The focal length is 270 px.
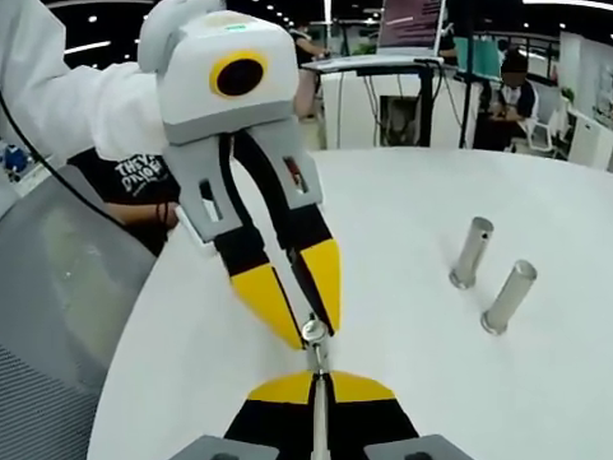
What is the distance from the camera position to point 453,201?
32.4cm

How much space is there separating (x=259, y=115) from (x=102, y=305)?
24.3 cm

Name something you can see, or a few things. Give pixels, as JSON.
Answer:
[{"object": "thin cotter pin", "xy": [316, 354]}]

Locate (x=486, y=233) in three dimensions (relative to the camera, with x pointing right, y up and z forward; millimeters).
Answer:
(142, 0, 180)

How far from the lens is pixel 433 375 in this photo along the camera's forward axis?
0.505 ft

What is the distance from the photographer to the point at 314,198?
5.93 inches

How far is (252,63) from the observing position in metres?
0.105

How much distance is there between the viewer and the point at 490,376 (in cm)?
14.1

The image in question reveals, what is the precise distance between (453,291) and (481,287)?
0.031 m

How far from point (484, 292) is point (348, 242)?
0.482 feet

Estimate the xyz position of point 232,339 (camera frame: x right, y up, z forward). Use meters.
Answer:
(-0.060, -0.087, 0.198)

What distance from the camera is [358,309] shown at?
0.210 metres

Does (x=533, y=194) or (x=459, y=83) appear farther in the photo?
(x=459, y=83)

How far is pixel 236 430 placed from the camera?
0.057 m

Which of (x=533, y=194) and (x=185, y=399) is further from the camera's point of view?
(x=533, y=194)

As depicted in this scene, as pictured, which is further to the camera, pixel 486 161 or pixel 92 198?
pixel 486 161

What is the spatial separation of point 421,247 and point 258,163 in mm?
187

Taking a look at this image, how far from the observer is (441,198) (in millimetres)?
331
